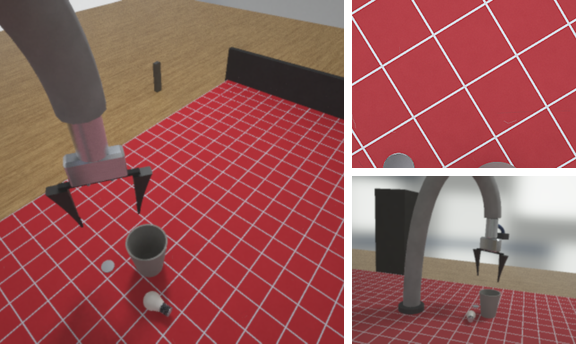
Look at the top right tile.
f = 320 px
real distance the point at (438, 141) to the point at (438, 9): 10.5 cm
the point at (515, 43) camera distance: 25.4 cm
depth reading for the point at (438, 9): 24.6 cm
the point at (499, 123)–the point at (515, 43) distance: 6.5 cm
